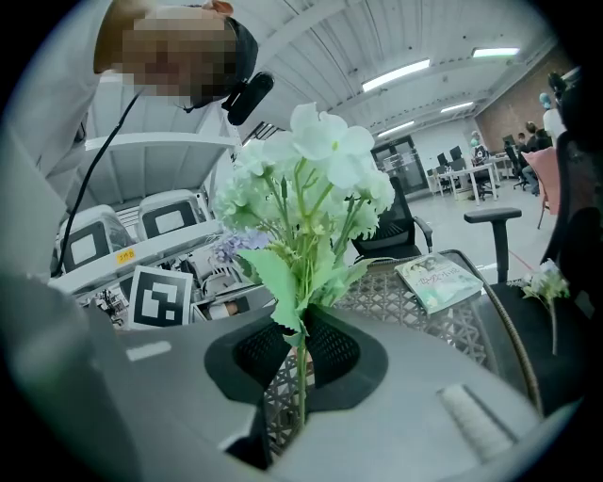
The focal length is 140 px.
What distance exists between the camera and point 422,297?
316 millimetres

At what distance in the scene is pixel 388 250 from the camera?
101.4 cm

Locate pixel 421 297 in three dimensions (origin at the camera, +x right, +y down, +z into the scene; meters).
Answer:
(0.330, 0.161, 0.321)

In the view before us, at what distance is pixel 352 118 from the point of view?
2.796 m

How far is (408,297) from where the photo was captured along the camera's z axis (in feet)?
1.173

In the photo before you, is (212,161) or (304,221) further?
(212,161)

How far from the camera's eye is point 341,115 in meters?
2.554

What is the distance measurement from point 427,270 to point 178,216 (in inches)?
36.63

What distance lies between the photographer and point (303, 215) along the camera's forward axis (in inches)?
4.32

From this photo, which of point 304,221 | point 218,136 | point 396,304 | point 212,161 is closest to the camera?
point 304,221

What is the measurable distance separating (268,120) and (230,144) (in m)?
1.982

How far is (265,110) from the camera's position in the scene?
1715 millimetres

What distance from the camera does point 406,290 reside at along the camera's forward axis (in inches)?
15.11

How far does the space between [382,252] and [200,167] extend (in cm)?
132.0

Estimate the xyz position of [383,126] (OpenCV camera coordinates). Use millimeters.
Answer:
(2218, -3167, 3071)

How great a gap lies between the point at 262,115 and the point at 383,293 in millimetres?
2611

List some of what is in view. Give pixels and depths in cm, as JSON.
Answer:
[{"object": "green book", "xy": [434, 280], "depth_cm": 33.6}]

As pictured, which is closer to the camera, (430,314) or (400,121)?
(430,314)
